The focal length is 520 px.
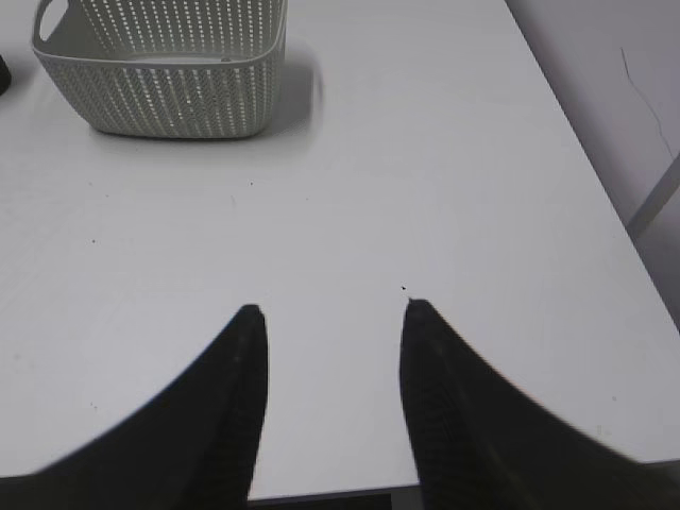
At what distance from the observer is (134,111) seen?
0.448m

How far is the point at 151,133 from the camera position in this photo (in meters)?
0.474

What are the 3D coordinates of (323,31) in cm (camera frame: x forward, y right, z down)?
(59.6, -2.2, -23.2)

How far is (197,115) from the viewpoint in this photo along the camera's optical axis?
0.451 metres

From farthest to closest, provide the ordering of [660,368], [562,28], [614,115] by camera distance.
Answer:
[562,28] > [614,115] > [660,368]

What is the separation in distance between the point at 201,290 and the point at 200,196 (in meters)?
0.095

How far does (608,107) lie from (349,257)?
30.0 cm

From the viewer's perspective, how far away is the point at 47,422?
1.077 feet

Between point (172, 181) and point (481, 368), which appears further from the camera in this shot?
point (172, 181)

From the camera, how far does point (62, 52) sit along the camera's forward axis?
0.461 meters

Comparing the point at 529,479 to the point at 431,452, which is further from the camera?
the point at 431,452

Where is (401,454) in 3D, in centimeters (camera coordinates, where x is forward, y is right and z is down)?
(31.8, 3.5, 13.3)

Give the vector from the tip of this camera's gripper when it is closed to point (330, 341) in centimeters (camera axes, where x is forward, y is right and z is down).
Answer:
(24.0, -0.7, 4.8)

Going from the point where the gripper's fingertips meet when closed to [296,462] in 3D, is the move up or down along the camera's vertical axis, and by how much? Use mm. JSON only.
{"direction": "down", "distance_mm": 111}

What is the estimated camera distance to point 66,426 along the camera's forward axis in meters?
0.327

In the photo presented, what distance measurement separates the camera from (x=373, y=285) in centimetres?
38.8

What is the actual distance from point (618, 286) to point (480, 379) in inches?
14.04

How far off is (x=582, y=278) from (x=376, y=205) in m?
0.168

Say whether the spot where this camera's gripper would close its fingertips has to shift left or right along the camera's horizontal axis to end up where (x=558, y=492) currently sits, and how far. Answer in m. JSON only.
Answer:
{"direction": "right", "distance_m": 0.024}

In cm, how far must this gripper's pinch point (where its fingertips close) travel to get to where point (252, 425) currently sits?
2.8

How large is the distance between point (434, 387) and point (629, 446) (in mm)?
298

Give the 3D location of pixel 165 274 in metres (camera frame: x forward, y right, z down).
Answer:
(0.393, -0.134, 0.030)

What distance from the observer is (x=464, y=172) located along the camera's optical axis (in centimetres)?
46.0

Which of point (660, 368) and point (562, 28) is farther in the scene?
point (562, 28)

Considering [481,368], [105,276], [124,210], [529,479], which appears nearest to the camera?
[529,479]

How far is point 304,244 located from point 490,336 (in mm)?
154

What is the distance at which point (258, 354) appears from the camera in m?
0.105
